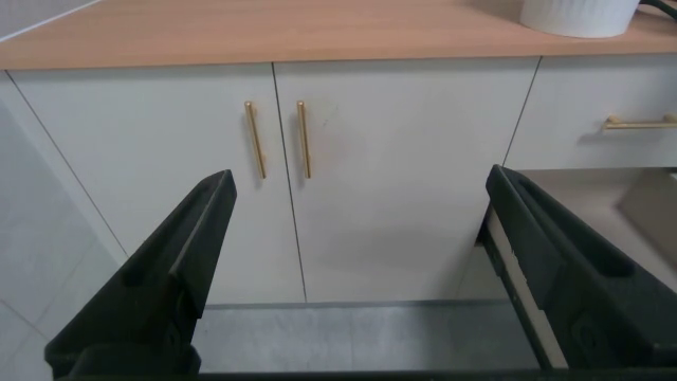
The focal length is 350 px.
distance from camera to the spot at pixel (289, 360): 895 mm.
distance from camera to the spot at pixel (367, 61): 490 mm.
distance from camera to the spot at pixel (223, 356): 902 mm.
